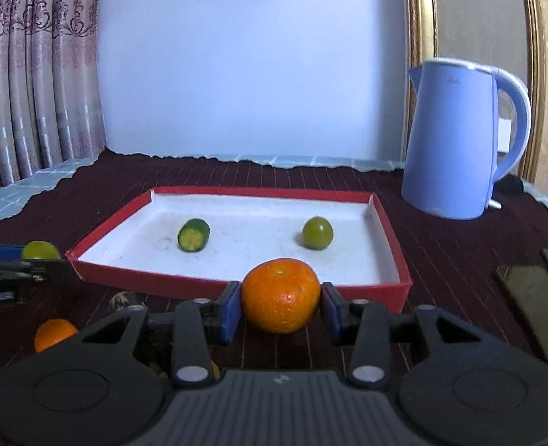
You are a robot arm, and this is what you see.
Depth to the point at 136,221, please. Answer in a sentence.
The camera's distance to the point at 136,221 comes out to 37.9 centimeters.
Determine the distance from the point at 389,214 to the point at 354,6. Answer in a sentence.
distance from the point at 389,214 to the point at 354,6 is roughly 69.0 centimeters
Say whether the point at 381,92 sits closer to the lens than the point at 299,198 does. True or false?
False.
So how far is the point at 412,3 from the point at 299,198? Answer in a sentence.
A string stretched from the point at 412,3 to the point at 299,198 would measure 63.5 centimeters.
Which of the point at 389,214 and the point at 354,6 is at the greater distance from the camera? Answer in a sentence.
From the camera's viewpoint, the farther of the point at 389,214 and the point at 354,6 is the point at 354,6.
